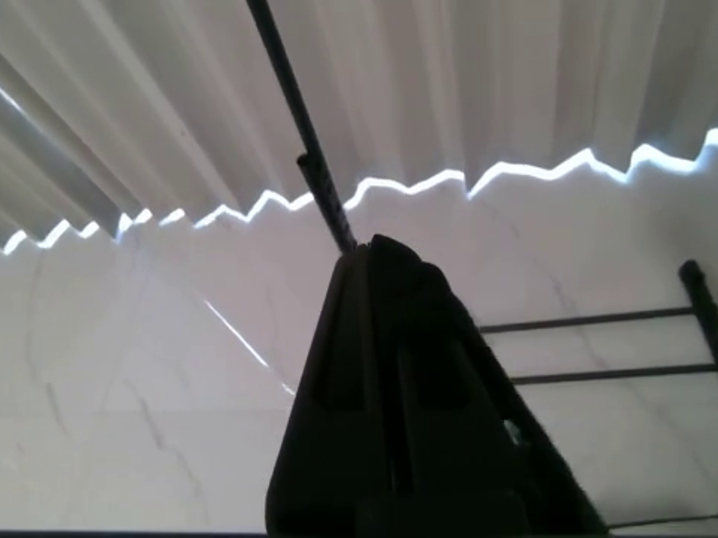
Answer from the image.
- What is the distance between the surface at x=606, y=484 and the surface at x=305, y=199, measured point to point?
1: 4.7 metres
2: 1.1 metres
3: 1.8 metres
4: 2.9 metres
- 2
- Guess how far the surface at x=599, y=244 is from the lens.
1: 0.9 metres
2: 0.7 metres
3: 1.3 metres
- 3
- Figure out the depth difference between the surface at x=305, y=199 and the closer surface at x=606, y=484
1: 1.1 metres
2: 0.4 metres
3: 0.6 metres
4: 0.8 metres
- 3
- Is the gap between the camera and the surface at x=536, y=399 smaller than 0.86 metres?
1: Yes
2: No
- 2
- Who's farther from the camera here, the surface at x=177, y=419 or the surface at x=184, y=169?
1: the surface at x=184, y=169
2: the surface at x=177, y=419
- 1
